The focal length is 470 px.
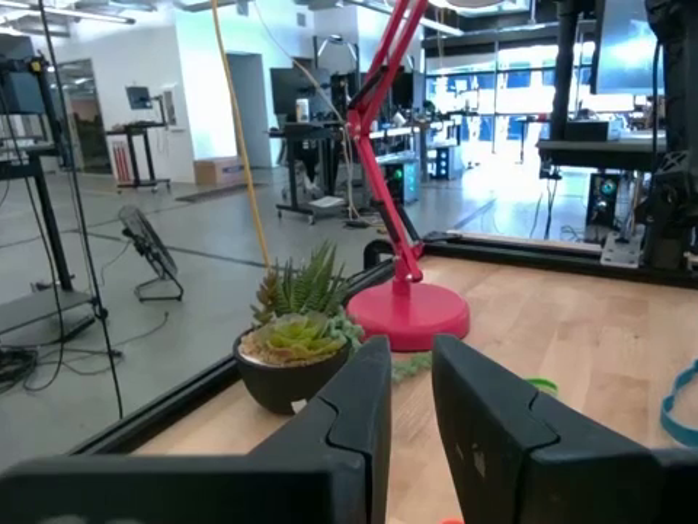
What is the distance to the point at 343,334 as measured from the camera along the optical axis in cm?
39.9

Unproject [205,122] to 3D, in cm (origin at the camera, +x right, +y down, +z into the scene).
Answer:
(-154.1, -149.6, 513.2)

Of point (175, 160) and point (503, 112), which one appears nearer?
point (503, 112)

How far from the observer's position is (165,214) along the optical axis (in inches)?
173.95

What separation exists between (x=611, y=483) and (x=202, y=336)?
224.7cm

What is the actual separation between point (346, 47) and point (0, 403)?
4.01 meters

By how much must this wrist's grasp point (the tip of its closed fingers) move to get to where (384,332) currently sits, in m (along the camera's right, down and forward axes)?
(0.025, 0.055, 0.396)

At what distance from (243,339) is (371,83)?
1.072 ft

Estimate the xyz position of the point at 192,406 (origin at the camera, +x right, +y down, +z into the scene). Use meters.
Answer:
(-0.136, 0.126, 0.413)

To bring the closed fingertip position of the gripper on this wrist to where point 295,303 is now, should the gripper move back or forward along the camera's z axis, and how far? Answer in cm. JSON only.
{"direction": "forward", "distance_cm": 31.6}

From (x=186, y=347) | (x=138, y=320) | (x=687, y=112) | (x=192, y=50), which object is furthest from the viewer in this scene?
(x=192, y=50)

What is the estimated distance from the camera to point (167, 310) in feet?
8.07

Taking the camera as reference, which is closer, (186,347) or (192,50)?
(186,347)

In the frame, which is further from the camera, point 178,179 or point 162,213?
point 178,179

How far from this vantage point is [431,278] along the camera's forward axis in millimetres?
709

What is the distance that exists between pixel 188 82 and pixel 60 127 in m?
3.07

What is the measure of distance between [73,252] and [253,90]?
2764 millimetres

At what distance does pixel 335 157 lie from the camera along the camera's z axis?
4004 millimetres

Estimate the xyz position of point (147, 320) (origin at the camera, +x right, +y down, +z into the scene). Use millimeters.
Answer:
(-986, 289, 2333)

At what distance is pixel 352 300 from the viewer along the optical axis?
22.51 inches

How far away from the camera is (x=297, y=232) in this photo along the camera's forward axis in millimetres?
3677

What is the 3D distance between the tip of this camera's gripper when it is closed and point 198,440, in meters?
0.32

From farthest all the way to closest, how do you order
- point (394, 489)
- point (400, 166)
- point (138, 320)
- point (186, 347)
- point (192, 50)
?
point (192, 50) > point (400, 166) > point (138, 320) > point (186, 347) > point (394, 489)

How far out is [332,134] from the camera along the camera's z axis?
3.55 meters

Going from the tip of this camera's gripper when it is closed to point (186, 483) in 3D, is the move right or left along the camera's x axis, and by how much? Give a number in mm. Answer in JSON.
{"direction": "left", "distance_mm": 26}

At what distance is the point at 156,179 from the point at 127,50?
134.2cm

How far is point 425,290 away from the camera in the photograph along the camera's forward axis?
588 millimetres
